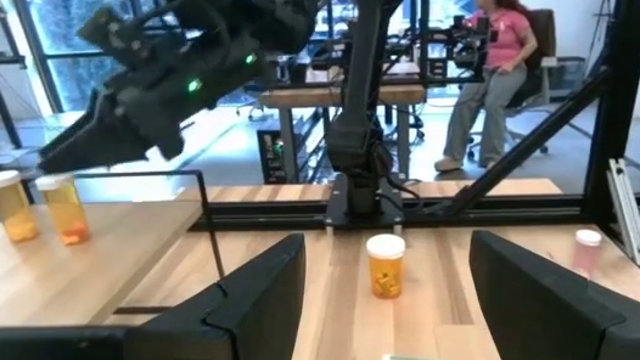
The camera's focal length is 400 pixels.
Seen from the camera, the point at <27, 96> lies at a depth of 420.0 cm.
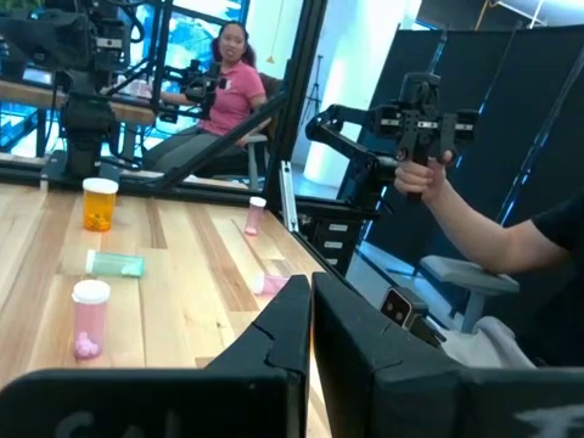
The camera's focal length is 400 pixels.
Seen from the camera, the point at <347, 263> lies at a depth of 95.3 cm.
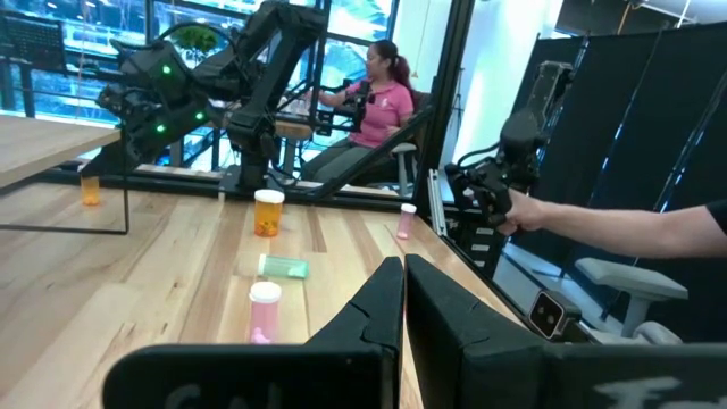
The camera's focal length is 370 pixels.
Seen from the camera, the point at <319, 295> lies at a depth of 45.3 cm.
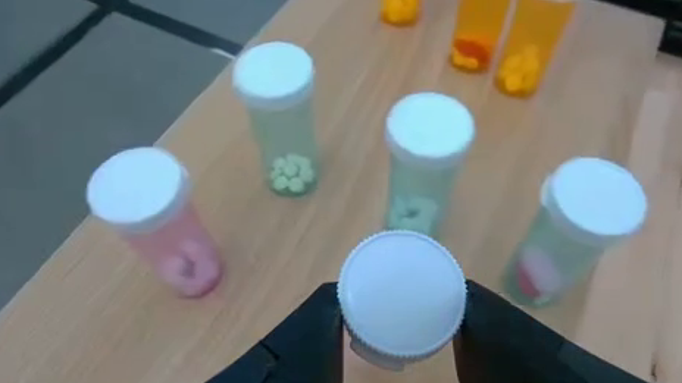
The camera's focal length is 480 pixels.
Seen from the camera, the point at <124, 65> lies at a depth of 159.6 cm.
